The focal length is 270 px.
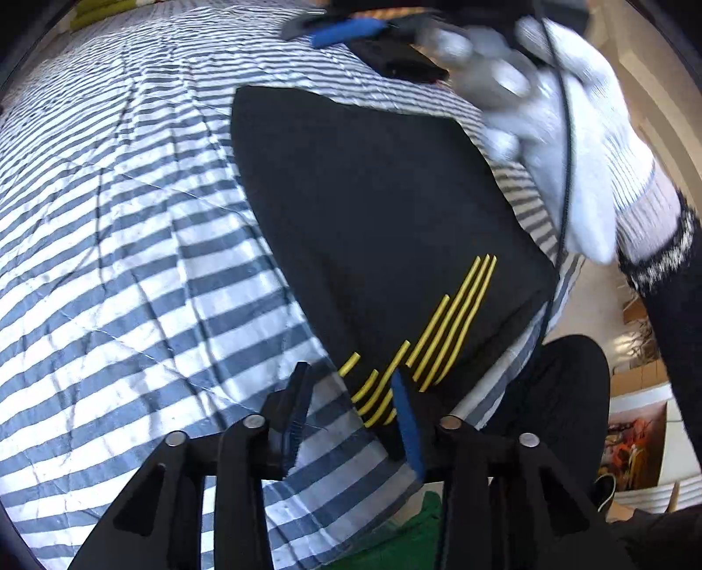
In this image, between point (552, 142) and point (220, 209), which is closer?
point (552, 142)

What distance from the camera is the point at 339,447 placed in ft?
0.399

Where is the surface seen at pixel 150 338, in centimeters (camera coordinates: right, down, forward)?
(-10.0, 2.0, 10.5)

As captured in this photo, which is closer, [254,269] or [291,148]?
[254,269]

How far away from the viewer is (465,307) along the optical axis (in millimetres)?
173

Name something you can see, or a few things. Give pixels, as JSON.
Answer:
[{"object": "bed", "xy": [110, 246]}]

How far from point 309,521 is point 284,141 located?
0.230 meters

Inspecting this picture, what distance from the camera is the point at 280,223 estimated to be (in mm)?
145

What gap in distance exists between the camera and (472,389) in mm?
152

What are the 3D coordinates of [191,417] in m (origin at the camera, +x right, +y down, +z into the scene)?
(-0.075, 0.055, 0.101)

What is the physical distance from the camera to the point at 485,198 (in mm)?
223

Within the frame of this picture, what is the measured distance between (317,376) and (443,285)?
10.1 centimetres

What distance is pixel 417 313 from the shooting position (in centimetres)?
15.9

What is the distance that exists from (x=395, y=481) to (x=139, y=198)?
0.223 metres

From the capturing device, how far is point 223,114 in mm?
171

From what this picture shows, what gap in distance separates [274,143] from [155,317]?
13.5 centimetres

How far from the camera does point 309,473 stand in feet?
0.362

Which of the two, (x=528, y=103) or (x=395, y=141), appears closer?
(x=528, y=103)
